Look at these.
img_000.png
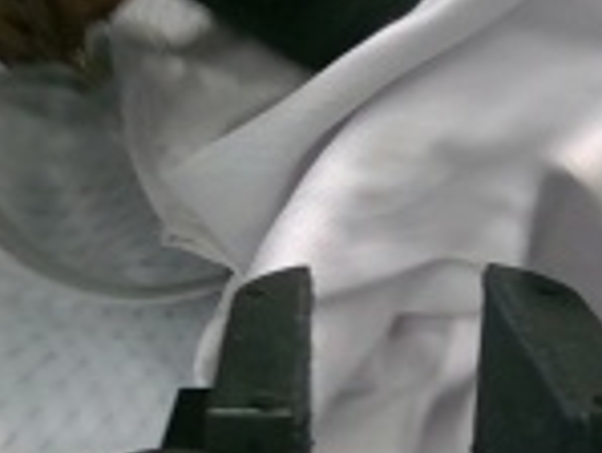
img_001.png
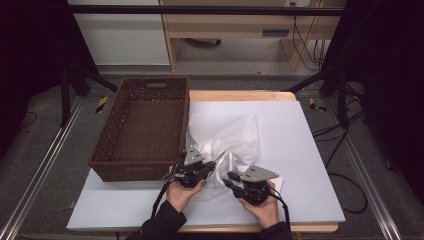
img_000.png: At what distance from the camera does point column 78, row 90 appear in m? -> Approximately 0.230 m.
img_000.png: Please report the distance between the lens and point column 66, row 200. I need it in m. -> 0.213 m.
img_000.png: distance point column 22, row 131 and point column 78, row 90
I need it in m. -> Just about 0.018 m.
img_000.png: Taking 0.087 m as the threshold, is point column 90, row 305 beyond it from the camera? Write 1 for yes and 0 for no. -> 1
